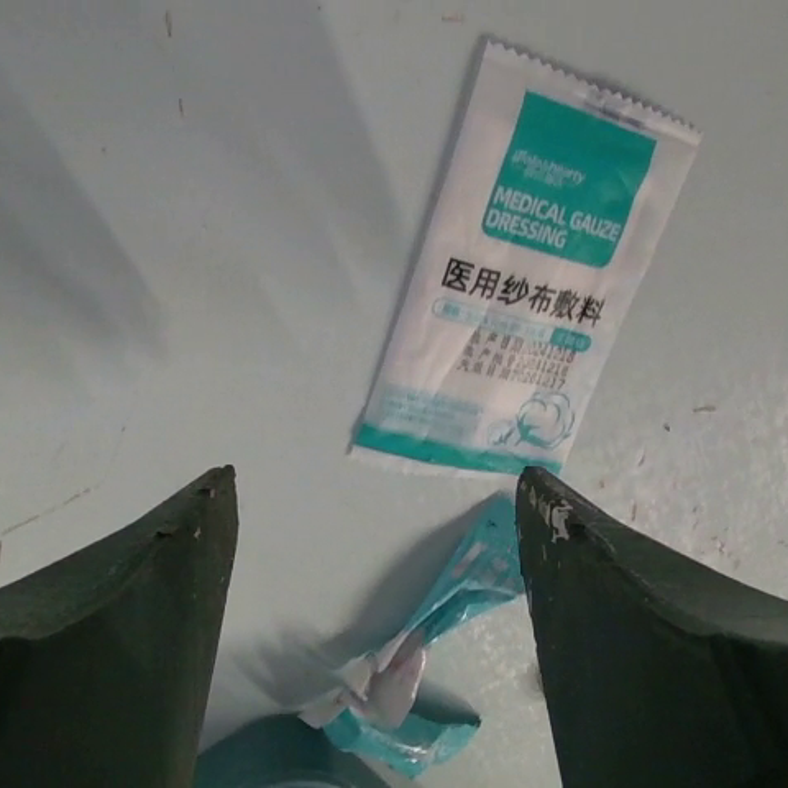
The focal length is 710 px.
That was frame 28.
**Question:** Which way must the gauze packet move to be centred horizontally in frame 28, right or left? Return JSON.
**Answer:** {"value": "left"}

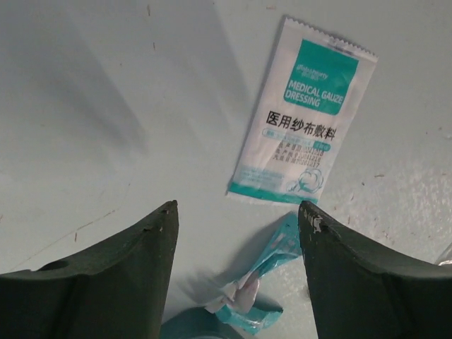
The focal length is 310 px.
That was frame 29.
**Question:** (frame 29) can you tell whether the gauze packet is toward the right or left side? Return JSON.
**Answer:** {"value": "right"}

